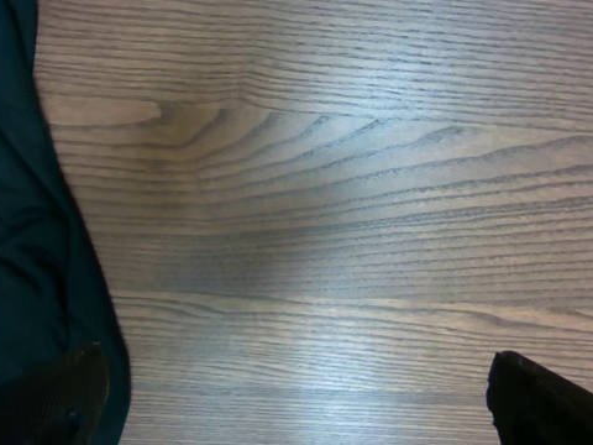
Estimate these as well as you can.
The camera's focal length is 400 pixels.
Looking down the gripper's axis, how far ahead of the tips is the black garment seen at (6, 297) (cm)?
13.6 centimeters.
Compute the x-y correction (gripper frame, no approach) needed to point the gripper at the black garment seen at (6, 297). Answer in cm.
Left by 18.7 centimeters / down by 8.1 centimeters.
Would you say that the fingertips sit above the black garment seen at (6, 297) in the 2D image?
No.
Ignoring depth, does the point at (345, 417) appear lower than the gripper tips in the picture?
Yes.
